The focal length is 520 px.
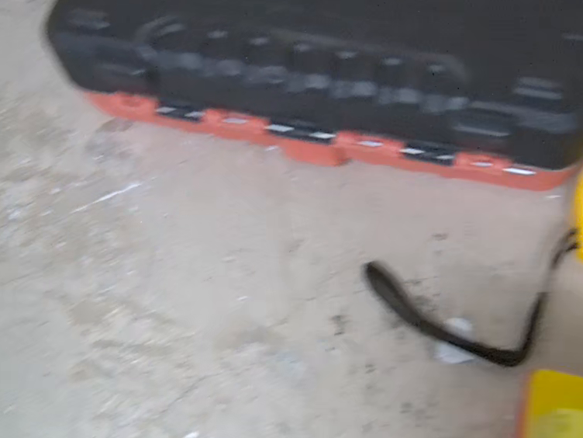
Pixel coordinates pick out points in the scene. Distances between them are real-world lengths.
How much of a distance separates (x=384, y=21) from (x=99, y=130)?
17.4cm

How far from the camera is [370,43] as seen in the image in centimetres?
24.0

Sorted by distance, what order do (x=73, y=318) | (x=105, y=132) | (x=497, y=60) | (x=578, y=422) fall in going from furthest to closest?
(x=105, y=132)
(x=73, y=318)
(x=497, y=60)
(x=578, y=422)

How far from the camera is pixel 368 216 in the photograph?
270 mm

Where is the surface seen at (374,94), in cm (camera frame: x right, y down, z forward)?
(3.8, -5.0, 23.3)

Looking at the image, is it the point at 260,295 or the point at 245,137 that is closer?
the point at 260,295

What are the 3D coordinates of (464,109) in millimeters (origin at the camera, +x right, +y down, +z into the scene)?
(76, -43, 221)

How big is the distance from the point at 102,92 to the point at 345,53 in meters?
0.130

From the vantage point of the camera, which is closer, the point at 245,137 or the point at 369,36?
the point at 369,36

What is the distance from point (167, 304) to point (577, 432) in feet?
0.654

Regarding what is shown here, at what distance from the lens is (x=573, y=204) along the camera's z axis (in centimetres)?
24.8

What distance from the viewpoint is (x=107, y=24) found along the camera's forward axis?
0.911 feet

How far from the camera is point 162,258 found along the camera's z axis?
11.12 inches

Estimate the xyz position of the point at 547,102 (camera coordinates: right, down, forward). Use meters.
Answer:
(0.109, -0.046, 0.211)

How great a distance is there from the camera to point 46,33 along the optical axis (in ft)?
0.947

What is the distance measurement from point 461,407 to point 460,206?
96 mm

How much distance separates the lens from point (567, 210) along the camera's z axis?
248 mm

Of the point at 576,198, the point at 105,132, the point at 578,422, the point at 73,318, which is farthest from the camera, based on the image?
the point at 105,132

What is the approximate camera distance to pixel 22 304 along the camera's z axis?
0.287 meters

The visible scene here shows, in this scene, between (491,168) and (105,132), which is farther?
(105,132)

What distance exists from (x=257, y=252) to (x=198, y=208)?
42 millimetres

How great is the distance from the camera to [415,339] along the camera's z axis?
23.5 cm

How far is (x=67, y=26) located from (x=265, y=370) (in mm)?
179
